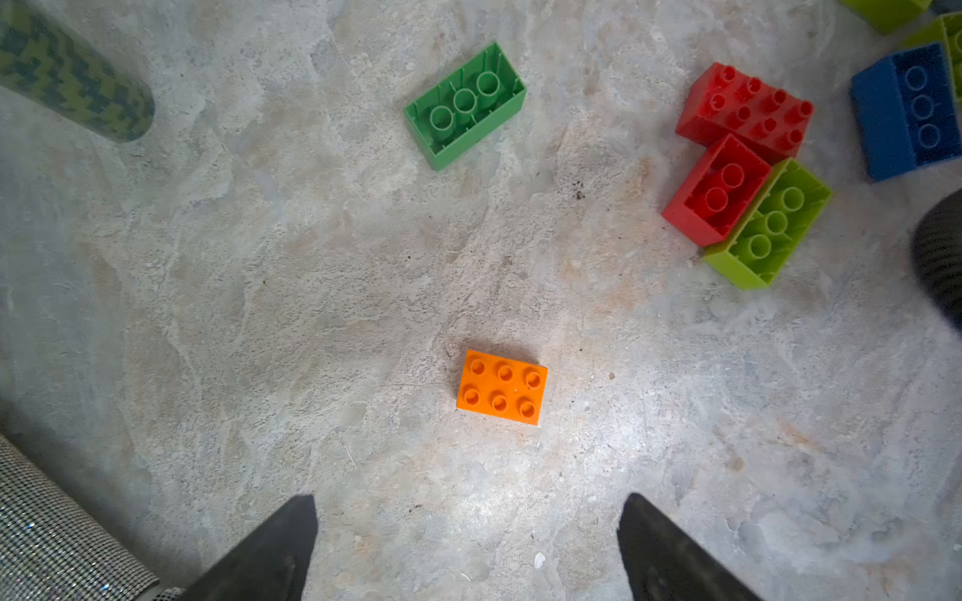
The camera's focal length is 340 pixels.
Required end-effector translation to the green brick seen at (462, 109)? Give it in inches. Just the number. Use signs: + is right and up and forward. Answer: (-0.1, 3.9, 6.4)
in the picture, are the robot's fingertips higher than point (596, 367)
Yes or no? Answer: no
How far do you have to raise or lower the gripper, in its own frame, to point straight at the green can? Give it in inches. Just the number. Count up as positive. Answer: 4.0
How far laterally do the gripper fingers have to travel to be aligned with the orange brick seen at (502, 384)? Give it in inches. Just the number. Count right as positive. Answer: 0.8
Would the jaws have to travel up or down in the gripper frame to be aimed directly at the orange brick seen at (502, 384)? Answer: down
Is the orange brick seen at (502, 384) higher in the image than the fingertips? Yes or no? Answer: yes
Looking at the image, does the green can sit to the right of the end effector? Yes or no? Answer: no
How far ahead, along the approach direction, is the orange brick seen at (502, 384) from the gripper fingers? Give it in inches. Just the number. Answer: 3.5
